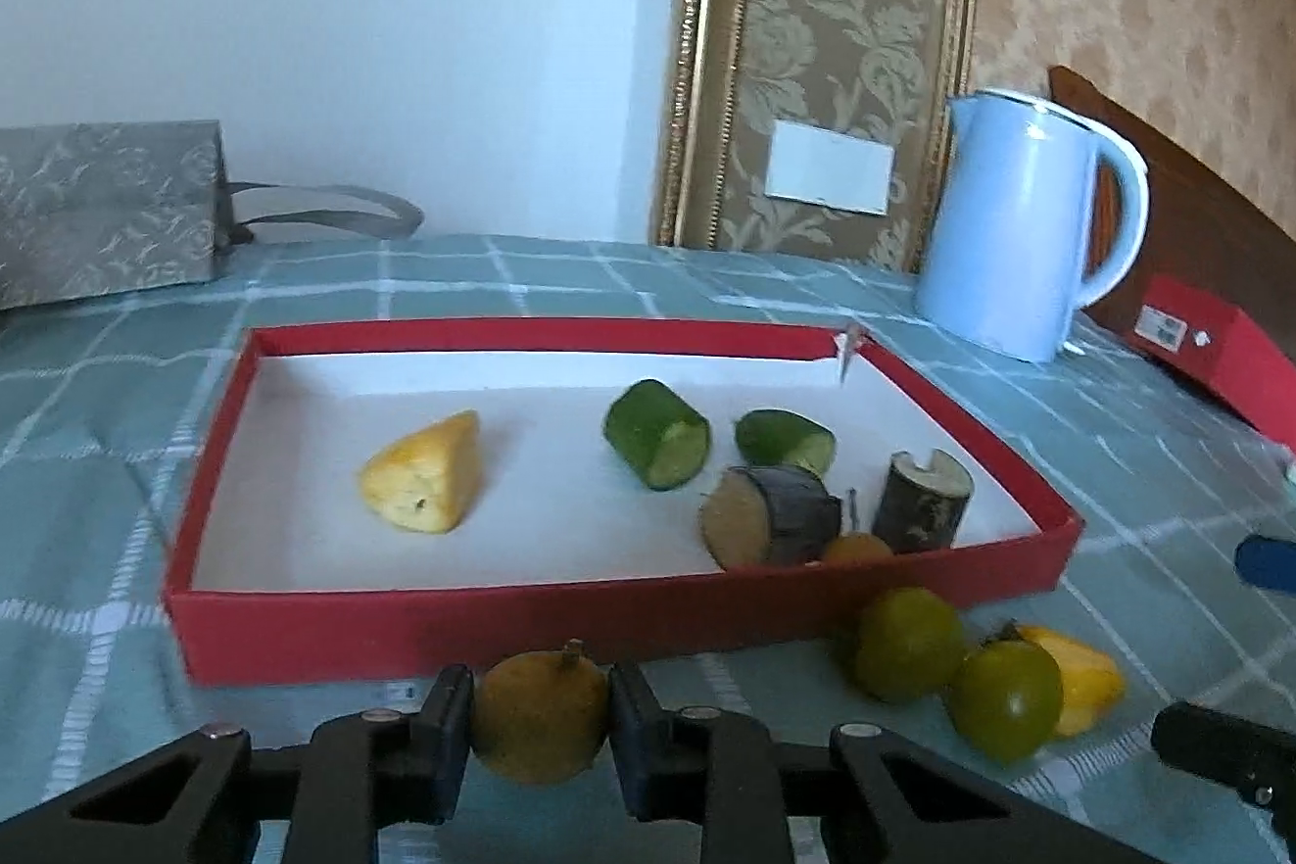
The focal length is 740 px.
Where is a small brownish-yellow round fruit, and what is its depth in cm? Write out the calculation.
Pixel: (540, 706)
Edge pixels: (536, 651), (546, 785)
Apparent size = √((546 - 536)² + (785 - 651)²) = 134 px
Real size ≈ 2.5 cm
Distance = focal length · real size / apparent size = 740 · 2.5 / 134 = 13.8 cm
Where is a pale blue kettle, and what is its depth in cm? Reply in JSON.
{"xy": [1028, 226], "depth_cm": 48.5}
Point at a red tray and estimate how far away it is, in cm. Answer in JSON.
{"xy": [450, 628], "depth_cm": 17.7}
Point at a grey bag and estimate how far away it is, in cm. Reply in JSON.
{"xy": [68, 207], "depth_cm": 39.5}
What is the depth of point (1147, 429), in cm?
43.1
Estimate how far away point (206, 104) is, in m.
0.62
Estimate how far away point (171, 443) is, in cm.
28.0
